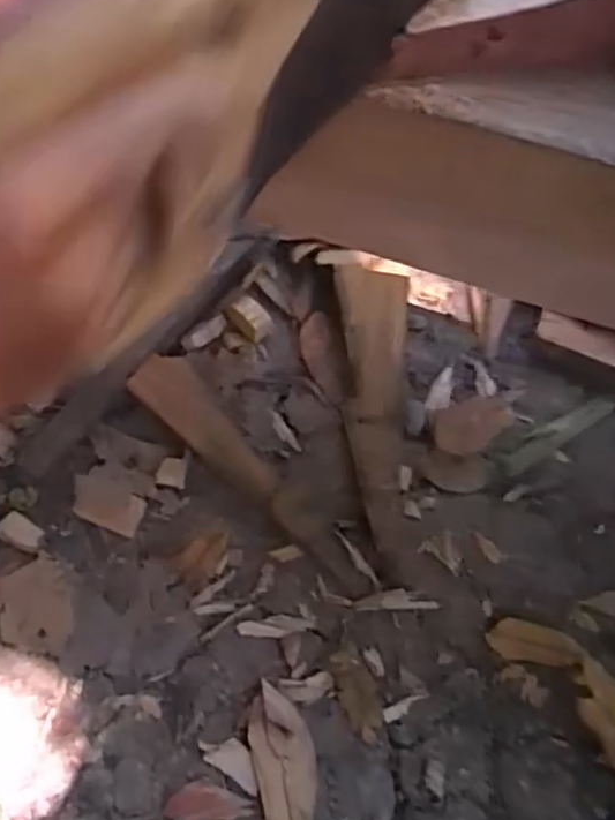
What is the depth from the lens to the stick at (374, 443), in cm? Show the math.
Edge pixels: (389, 274), (389, 580)
Actual span across the view ≈ 30.7 cm
Apparent span = 580 − 274 = 306 px
Focal length ≈ 750 px
Distance from the camera = focal length × actual span / apparent span = 750 × 30.7 / 306 = 75.2 cm
